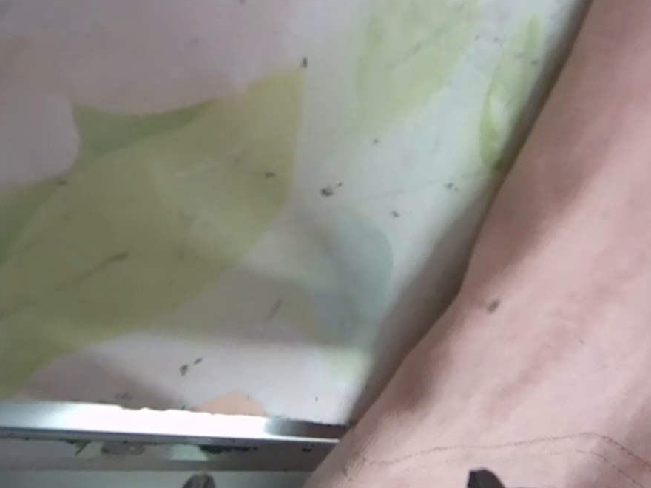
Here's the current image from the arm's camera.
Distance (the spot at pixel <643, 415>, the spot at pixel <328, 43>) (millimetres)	158
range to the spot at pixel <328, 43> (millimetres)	76
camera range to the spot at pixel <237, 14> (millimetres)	70
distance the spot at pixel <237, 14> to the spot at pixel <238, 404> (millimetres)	72
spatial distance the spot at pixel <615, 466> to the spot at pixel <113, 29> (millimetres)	189
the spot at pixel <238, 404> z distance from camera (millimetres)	106
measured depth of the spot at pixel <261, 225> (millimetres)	87
